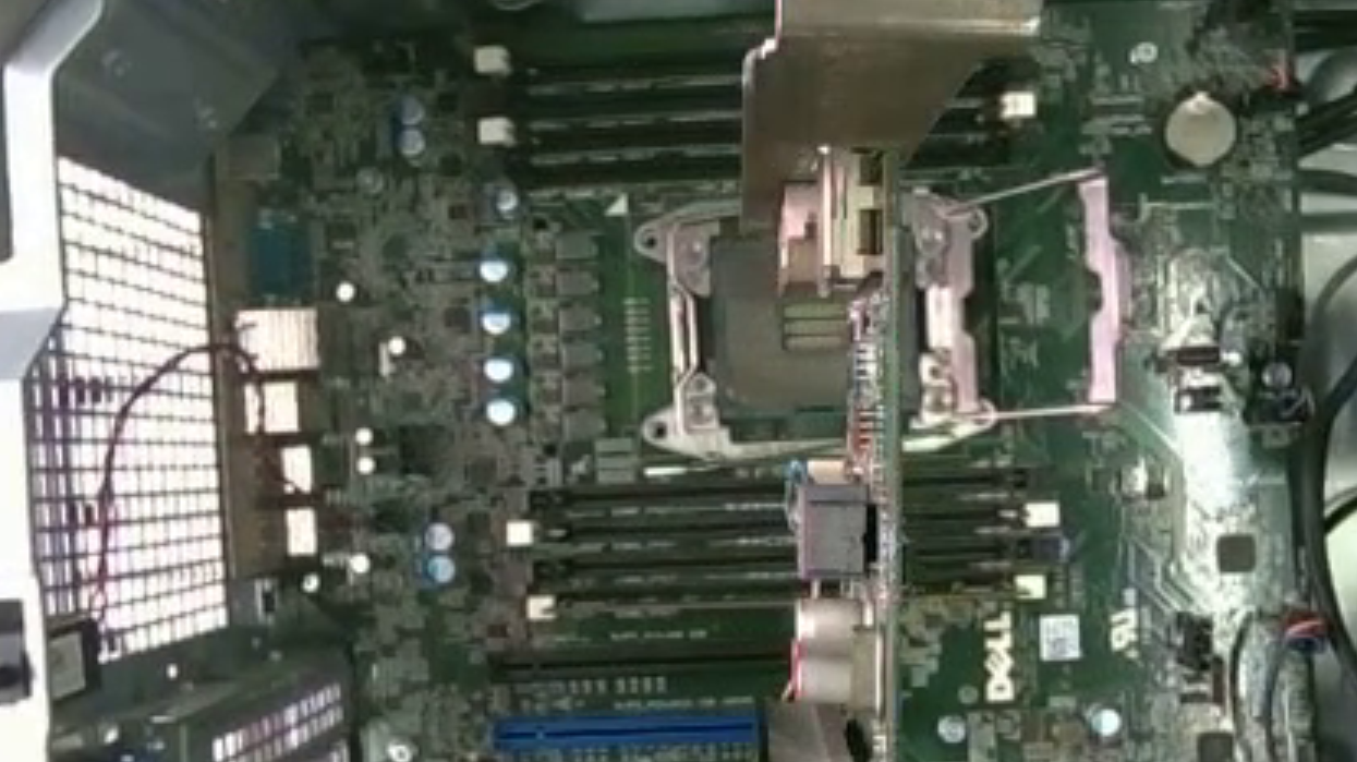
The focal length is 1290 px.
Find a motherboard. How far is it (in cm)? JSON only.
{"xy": [554, 416], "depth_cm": 38.0}
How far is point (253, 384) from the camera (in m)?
0.35
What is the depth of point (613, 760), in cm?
38.5
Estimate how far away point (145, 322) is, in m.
0.31
